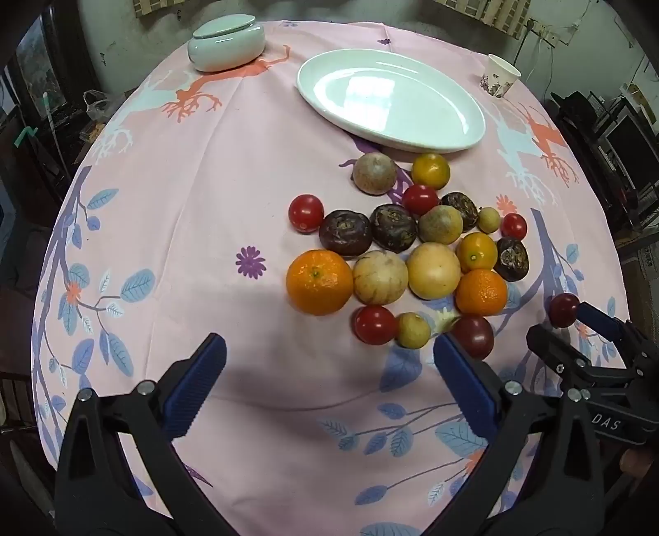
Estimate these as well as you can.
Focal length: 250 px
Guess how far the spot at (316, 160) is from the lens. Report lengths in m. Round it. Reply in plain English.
It's about 0.24 metres away.
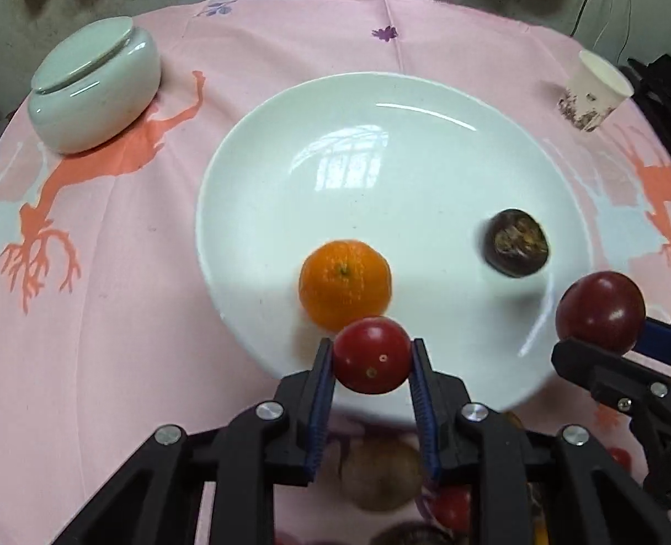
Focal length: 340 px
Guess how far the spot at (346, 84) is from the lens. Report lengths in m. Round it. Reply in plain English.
It's about 0.24 metres away.
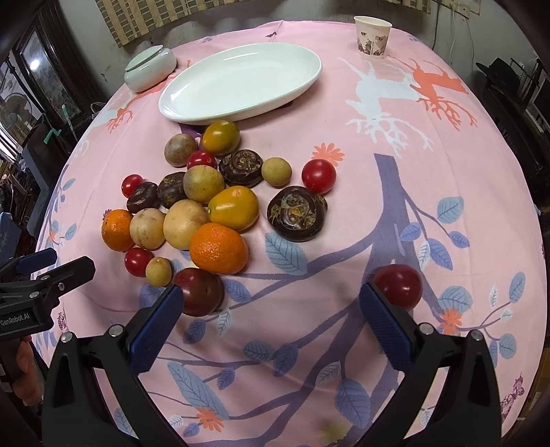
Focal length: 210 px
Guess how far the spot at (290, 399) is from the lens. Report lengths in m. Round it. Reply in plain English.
It's about 0.12 metres away.
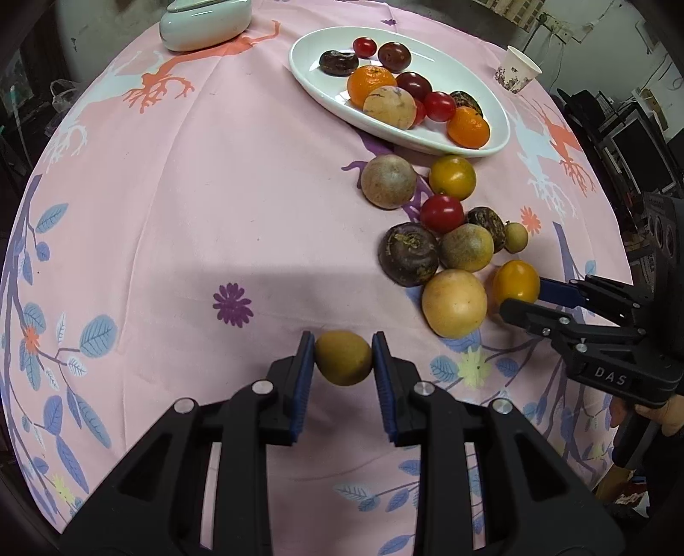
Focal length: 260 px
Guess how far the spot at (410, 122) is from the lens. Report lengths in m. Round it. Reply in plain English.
It's about 0.18 metres away.
